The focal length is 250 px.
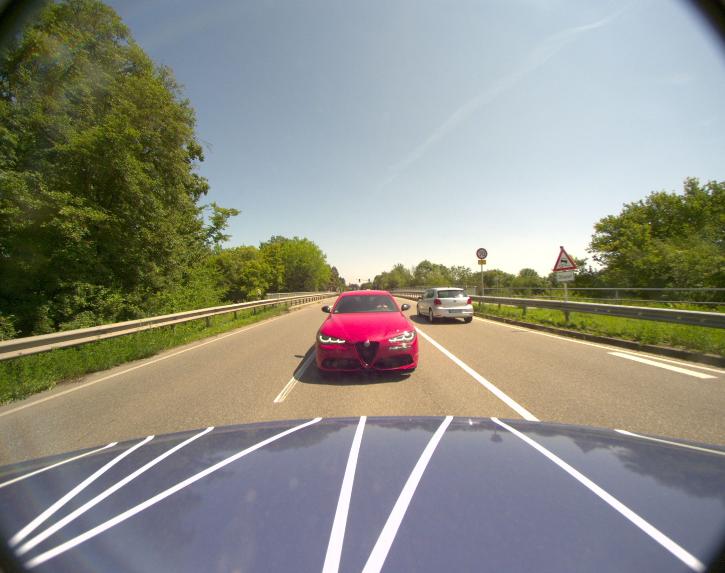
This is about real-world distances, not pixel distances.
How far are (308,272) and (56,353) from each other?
5759 centimetres

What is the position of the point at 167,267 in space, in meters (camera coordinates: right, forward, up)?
(-8.07, 10.47, 0.91)

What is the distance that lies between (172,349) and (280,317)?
8.00m

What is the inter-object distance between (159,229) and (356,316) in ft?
25.6

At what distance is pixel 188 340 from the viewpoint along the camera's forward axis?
7.98m

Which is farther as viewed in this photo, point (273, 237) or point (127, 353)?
point (273, 237)

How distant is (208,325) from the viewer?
11.4 metres

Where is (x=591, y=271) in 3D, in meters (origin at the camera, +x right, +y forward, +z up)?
(21.19, 23.74, 1.64)

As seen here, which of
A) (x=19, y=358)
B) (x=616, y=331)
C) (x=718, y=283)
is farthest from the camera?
(x=718, y=283)

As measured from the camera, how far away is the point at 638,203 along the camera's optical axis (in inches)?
959

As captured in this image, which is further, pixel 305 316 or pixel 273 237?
pixel 273 237

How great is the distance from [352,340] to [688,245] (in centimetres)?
2684

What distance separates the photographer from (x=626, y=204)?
24.9m

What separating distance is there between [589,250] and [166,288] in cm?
3685

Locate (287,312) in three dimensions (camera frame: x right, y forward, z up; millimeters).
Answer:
(-5034, 16666, -1530)

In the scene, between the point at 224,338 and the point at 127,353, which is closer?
the point at 127,353

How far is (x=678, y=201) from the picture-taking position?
20.9 meters

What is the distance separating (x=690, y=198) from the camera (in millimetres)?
20008

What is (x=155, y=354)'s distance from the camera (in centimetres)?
609

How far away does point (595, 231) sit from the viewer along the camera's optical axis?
2419 cm

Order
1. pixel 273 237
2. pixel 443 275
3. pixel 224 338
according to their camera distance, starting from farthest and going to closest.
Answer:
pixel 273 237 → pixel 443 275 → pixel 224 338

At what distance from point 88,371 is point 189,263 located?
9.76 meters

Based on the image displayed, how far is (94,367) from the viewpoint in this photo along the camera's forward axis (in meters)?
4.95
